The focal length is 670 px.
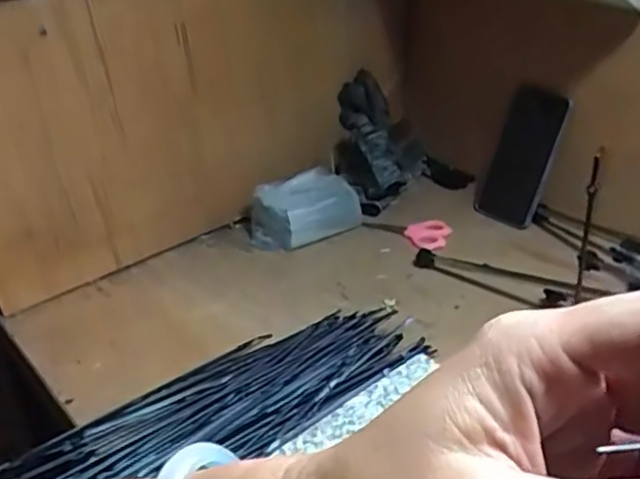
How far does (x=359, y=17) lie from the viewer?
881 mm

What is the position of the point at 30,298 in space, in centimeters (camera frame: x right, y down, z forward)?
(-31.4, 6.4, 72.3)

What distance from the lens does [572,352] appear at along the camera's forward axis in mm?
156

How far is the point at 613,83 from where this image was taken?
0.718 m

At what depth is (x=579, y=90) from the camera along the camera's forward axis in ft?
2.460

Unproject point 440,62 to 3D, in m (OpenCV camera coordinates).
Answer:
(0.156, -0.229, 0.864)

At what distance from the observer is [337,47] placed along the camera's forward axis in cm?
82.8

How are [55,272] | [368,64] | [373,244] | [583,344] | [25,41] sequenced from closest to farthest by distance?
1. [583,344]
2. [25,41]
3. [55,272]
4. [373,244]
5. [368,64]

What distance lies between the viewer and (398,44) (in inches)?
35.73

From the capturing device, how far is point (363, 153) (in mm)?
838

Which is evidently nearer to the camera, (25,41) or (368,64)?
(25,41)

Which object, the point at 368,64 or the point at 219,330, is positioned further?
the point at 368,64

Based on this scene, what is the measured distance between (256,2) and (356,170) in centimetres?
28.9

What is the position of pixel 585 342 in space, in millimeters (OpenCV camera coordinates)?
(62, 24, 155)

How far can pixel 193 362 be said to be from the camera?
62.9cm

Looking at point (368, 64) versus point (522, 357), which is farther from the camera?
point (368, 64)

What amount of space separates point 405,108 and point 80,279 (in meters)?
0.505

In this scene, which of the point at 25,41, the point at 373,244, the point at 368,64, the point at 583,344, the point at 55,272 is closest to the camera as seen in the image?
the point at 583,344

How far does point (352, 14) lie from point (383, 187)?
23.2cm

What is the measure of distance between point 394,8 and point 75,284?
20.77 inches

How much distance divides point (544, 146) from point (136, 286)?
0.503 meters

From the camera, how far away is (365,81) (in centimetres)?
87.0

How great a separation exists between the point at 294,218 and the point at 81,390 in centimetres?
29.9
